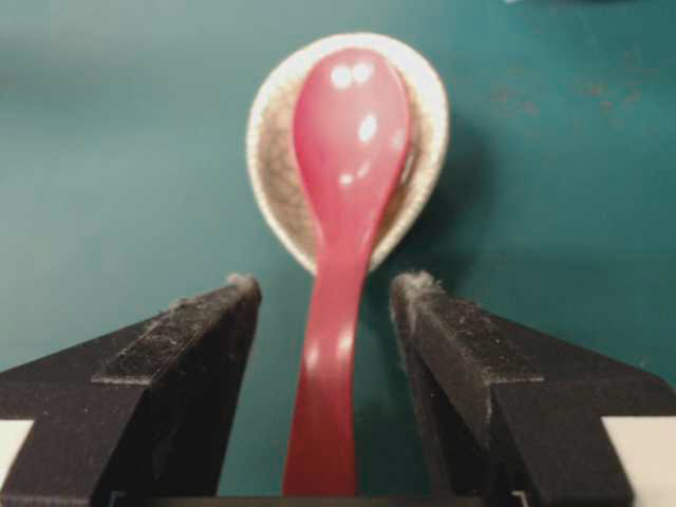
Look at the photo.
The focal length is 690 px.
Question: Compare the depth of the spoon seen at (343, 211) and point (470, 108); which is closer to the camera? Reply in plain English.
Answer: the spoon seen at (343, 211)

Question: How far from the camera would you say the small speckled dish seen at (277, 158) is, in inches? Reply in plain English.
Answer: Maybe 9.2 in.

Question: whats closer to the camera point (155, 112) or point (547, 200)
Reply in plain English.
Answer: Going with point (547, 200).

Question: what is distance between point (547, 200) and the green table seen at (117, 180)
(Unit: inches) Reply in plain English.
Answer: Looks like 6.2 in.

Question: How much distance separates the camera from the green table seen at (117, 180), in inches? Reply in plain English.
Answer: The depth is 10.4 in.

